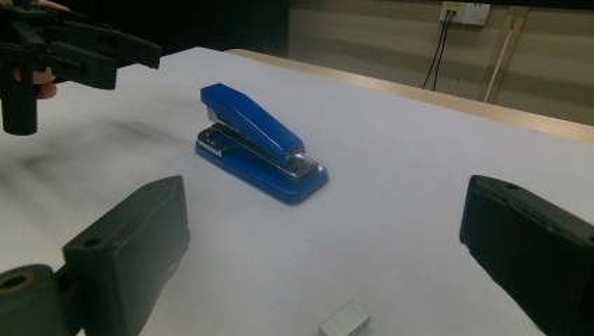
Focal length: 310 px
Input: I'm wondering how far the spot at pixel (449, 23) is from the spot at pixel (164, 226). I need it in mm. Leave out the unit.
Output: 1464
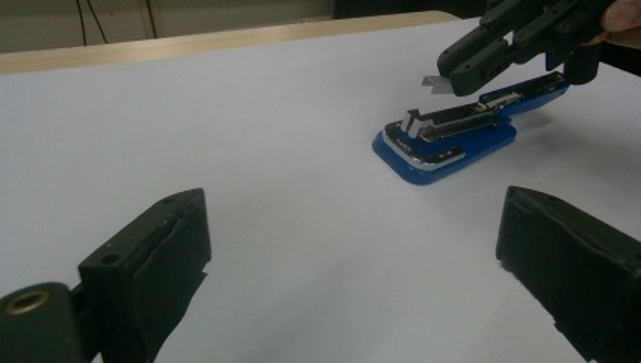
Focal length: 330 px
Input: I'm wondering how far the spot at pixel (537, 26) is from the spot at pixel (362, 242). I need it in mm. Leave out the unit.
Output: 181
